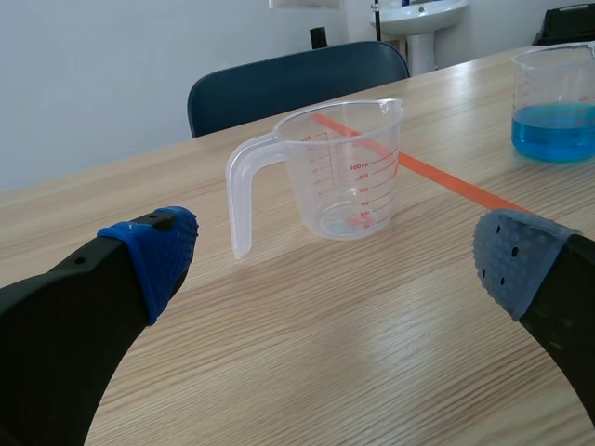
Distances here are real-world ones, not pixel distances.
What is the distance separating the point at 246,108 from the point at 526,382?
642 millimetres

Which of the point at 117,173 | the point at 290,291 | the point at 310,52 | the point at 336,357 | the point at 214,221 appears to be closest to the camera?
the point at 336,357

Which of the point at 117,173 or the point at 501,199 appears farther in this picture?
the point at 117,173

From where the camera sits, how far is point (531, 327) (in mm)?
91

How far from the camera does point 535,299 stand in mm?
87

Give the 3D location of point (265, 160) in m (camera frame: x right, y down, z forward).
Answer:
(-0.024, -0.047, 0.247)

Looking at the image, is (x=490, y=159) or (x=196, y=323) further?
(x=490, y=159)

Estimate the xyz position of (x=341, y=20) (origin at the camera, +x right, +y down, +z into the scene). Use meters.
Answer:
(0.146, -0.746, 1.294)

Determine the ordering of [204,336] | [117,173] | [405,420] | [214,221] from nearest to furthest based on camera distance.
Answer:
1. [405,420]
2. [204,336]
3. [214,221]
4. [117,173]

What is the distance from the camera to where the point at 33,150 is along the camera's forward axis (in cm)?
91.9

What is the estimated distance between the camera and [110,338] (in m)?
0.080

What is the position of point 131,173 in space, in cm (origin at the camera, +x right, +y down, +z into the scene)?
(-24.2, -8.1, 52.0)

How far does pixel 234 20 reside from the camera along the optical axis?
1074mm

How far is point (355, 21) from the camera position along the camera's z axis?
58.20 inches

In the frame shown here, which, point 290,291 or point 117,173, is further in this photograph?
point 117,173

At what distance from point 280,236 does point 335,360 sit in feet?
0.448

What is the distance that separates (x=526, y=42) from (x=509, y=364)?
7.026 feet

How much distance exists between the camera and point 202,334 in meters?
0.230

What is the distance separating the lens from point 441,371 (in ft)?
0.596

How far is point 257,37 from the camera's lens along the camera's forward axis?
113.1cm

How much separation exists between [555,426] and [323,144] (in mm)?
181

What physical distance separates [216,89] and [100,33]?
1.543ft

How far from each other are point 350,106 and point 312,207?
0.299 feet
